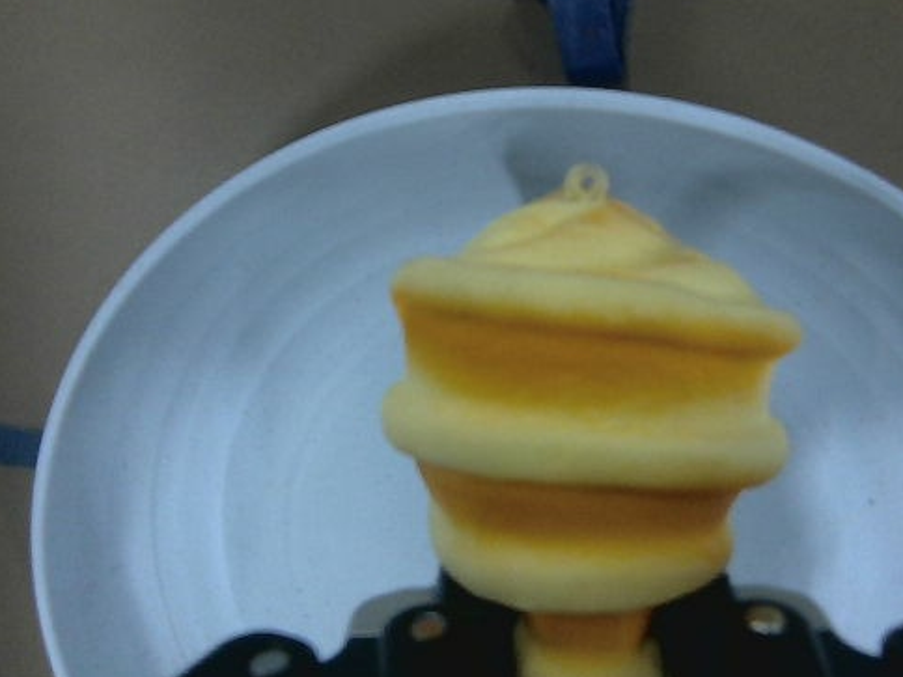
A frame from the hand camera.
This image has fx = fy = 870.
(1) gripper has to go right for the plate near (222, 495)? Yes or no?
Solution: No
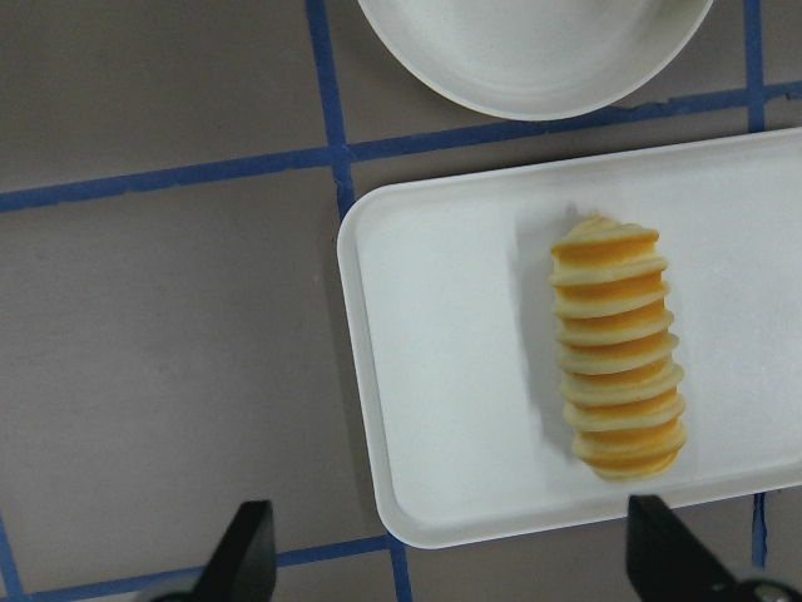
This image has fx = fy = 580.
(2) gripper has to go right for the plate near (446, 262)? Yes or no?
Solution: Yes
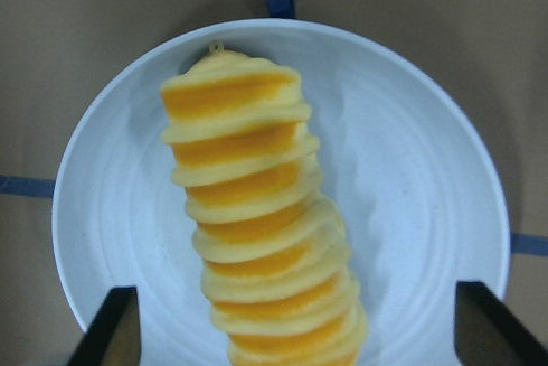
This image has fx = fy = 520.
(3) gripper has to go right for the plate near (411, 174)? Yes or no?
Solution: Yes
